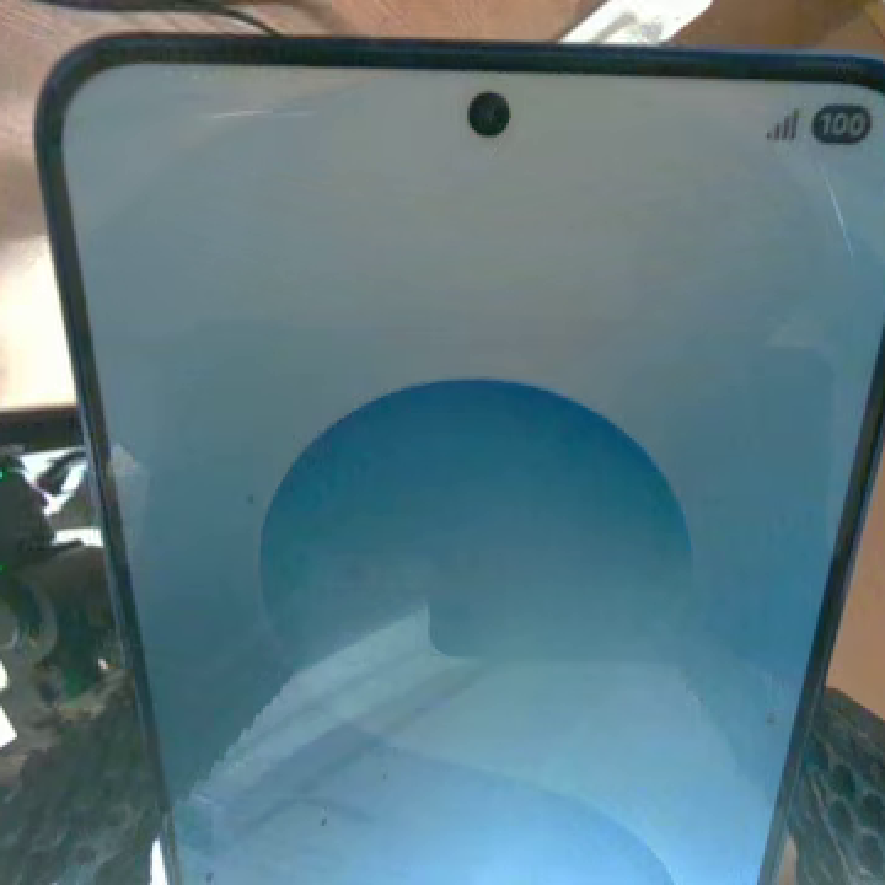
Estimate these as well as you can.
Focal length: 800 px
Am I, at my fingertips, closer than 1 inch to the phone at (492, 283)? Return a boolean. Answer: False
